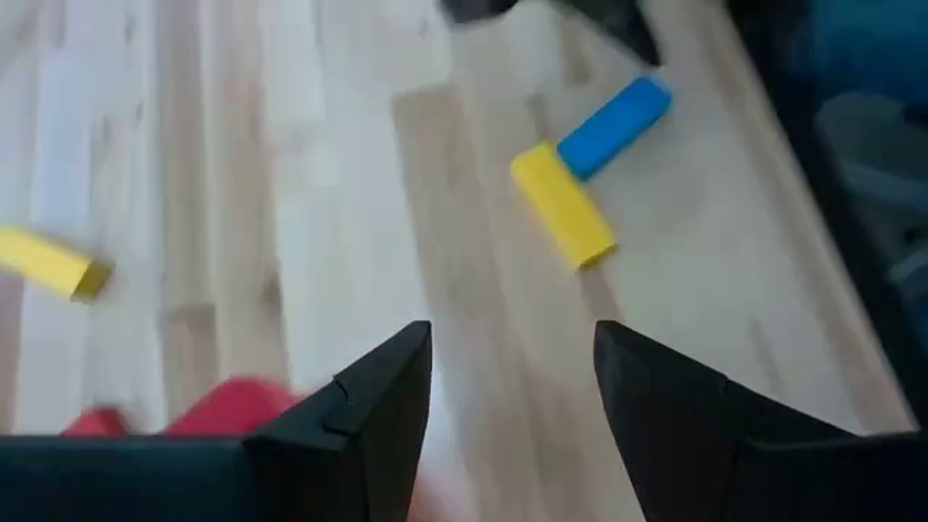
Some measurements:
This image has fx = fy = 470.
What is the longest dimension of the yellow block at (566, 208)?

About 7.5 cm.

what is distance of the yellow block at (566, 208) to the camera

Looks like 26.8 cm.

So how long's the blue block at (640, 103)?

Around 7.7 cm, longest side.

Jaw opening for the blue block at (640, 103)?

I'd put it at 2.7 cm.

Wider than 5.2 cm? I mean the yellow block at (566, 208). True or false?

false

